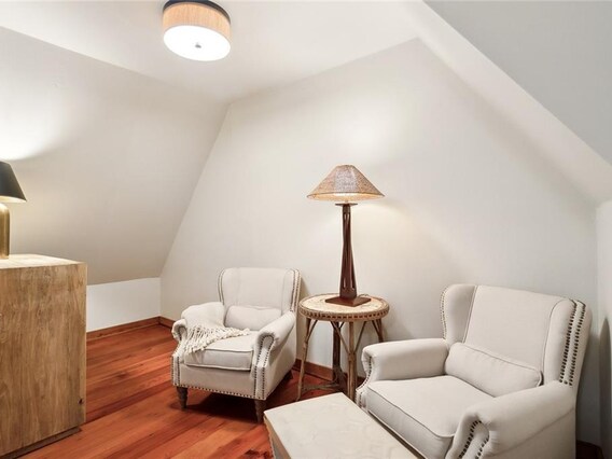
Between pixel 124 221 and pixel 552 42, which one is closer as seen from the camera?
pixel 552 42

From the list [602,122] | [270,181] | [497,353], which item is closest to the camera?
[602,122]

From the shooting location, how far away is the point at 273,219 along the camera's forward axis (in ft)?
9.74

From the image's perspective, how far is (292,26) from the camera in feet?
6.64

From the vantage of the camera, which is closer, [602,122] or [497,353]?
[602,122]

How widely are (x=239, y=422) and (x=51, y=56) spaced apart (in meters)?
2.56

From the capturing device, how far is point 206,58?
2043 mm

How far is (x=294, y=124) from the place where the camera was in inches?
111

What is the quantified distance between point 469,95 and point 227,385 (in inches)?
89.4

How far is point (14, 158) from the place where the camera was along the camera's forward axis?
7.67 feet

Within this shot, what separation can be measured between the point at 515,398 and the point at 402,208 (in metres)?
1.32

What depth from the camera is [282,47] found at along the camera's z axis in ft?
7.43

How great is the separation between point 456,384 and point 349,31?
208 centimetres

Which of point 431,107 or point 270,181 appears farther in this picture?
point 270,181

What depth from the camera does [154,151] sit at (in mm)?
3042

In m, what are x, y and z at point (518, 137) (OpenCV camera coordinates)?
(1.15, -0.50, 1.84)

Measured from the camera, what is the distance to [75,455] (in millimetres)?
1733

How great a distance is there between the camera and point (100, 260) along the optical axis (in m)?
3.40

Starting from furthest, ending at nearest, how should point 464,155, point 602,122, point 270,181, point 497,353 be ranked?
1. point 270,181
2. point 464,155
3. point 497,353
4. point 602,122

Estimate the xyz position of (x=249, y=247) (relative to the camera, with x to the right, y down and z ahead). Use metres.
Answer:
(-0.53, 0.17, 3.17)

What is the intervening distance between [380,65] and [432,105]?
50 cm

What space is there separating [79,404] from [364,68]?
2.84 metres

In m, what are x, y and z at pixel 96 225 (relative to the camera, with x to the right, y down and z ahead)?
(-1.97, -0.04, 3.14)
